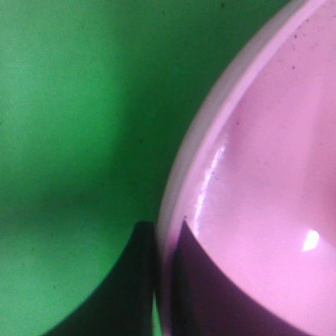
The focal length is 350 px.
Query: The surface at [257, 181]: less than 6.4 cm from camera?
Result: Nope.
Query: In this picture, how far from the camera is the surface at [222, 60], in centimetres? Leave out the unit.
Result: 12.6
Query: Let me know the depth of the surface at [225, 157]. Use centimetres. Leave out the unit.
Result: 12.2
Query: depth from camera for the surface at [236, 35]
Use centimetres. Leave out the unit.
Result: 12.4
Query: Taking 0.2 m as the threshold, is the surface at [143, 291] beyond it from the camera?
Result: Nope.
